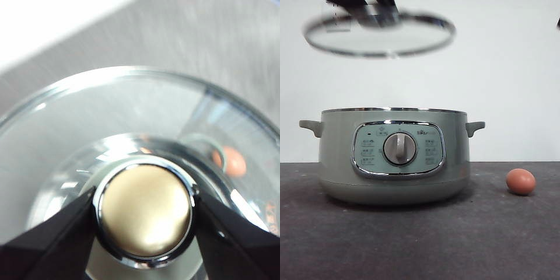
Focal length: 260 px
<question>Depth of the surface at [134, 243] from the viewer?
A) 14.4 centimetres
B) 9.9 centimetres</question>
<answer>B</answer>
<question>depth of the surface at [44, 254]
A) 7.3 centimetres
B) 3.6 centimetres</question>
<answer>A</answer>
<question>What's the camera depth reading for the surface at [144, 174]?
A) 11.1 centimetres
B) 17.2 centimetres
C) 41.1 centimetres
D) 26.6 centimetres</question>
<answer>A</answer>
